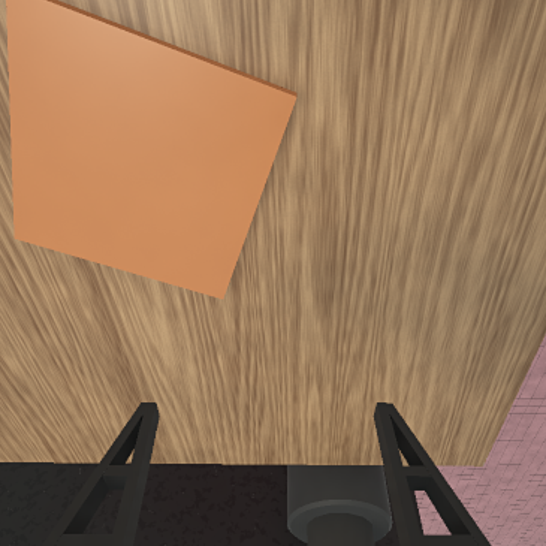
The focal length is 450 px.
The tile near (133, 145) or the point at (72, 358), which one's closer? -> The tile near (133, 145)
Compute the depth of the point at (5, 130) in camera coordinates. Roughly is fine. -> 20 centimeters
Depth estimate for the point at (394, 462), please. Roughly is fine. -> 12 centimeters
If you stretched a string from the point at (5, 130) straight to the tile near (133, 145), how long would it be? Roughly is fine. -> 6 centimeters
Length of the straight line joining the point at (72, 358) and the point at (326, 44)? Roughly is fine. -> 23 centimeters
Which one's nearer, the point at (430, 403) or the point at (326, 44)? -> The point at (326, 44)
